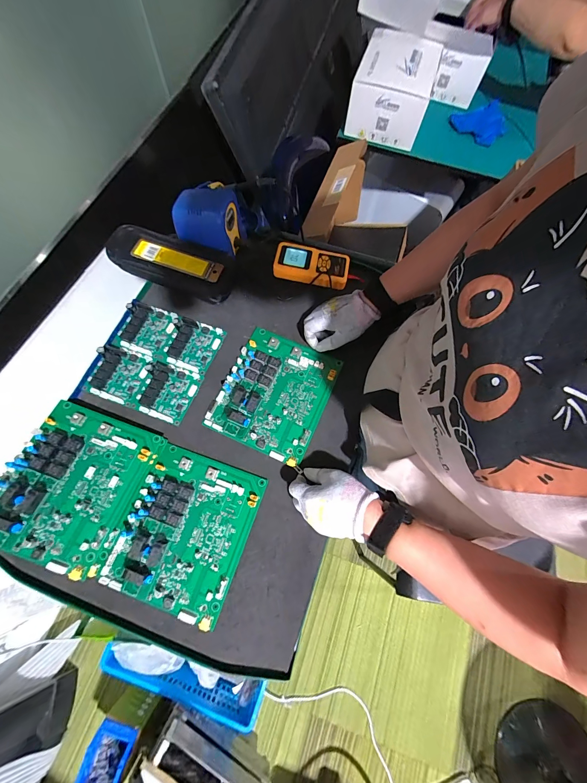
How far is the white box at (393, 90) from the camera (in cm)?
86.2
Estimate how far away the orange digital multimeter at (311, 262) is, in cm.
58.8
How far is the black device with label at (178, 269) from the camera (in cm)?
56.6
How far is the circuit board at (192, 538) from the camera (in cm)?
43.2
